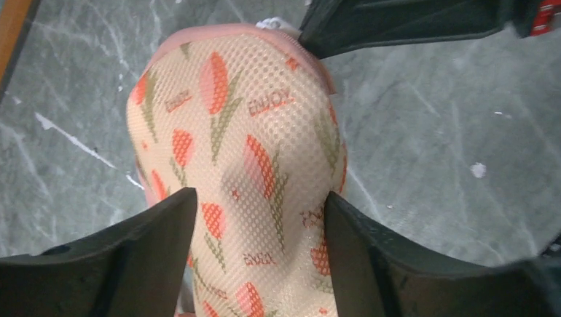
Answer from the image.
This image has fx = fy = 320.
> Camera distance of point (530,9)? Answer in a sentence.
The photo places point (530,9) at a depth of 10.3 centimetres.
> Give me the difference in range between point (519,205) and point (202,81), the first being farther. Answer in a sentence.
The additional distance from the camera to point (519,205), beyond point (202,81), is 7.9 centimetres.
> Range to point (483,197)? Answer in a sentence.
In camera coordinates, point (483,197) has a depth of 23.9 centimetres.
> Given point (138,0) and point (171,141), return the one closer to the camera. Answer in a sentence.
Comparing how far point (138,0) and point (171,141) are from the camera, the nearer is point (171,141).
